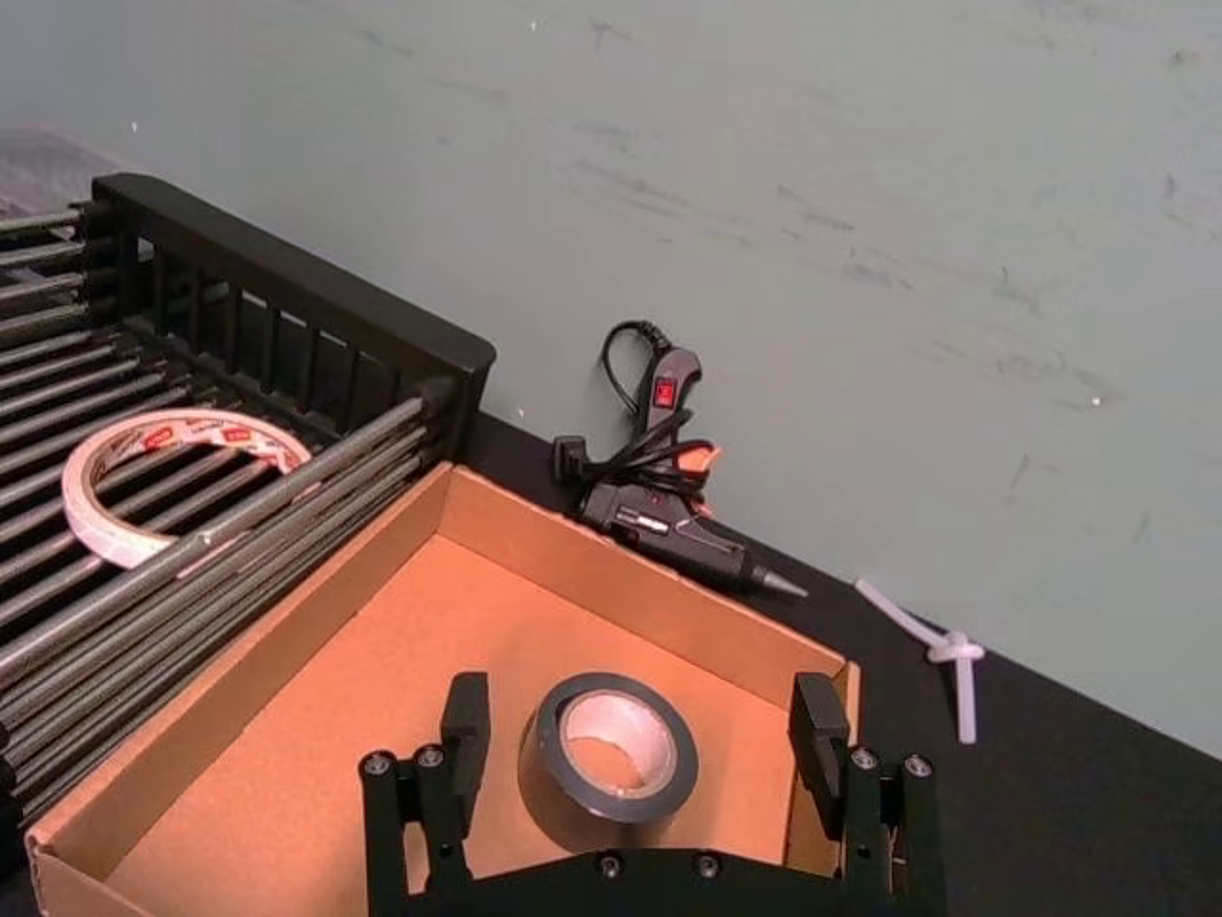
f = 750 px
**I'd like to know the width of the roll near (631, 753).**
About 56 millimeters across.

